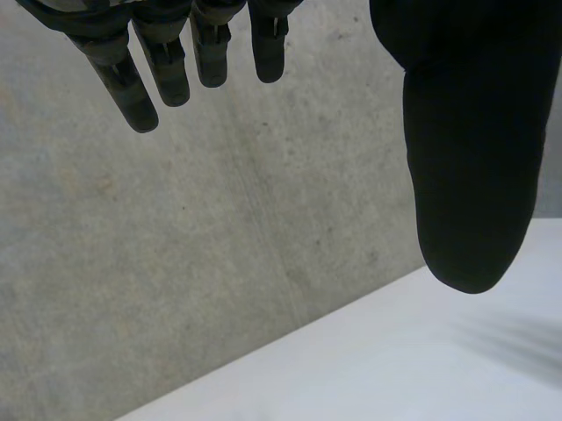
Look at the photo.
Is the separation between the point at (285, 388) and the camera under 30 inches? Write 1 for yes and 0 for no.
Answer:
1
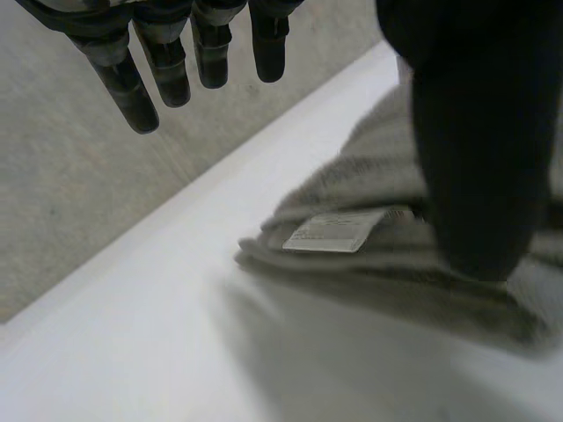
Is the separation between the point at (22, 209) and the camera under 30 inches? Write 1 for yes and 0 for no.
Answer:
1
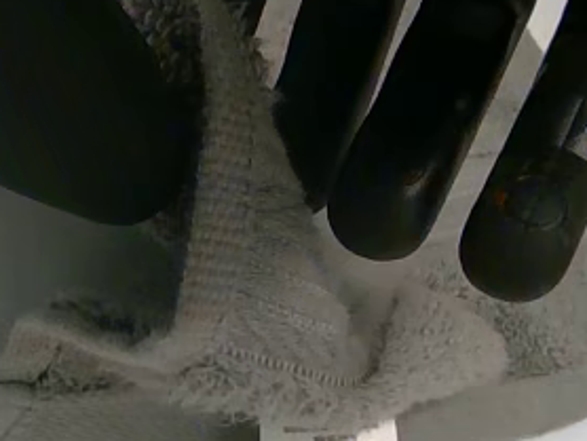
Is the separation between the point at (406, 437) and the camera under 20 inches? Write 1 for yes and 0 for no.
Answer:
1
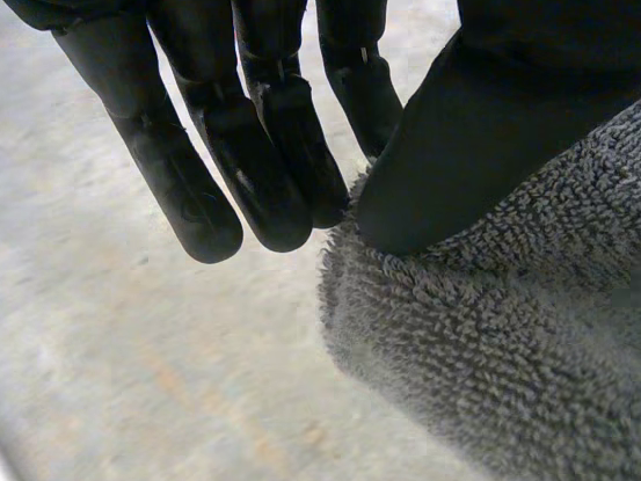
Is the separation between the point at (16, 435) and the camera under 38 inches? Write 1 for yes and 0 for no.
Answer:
1
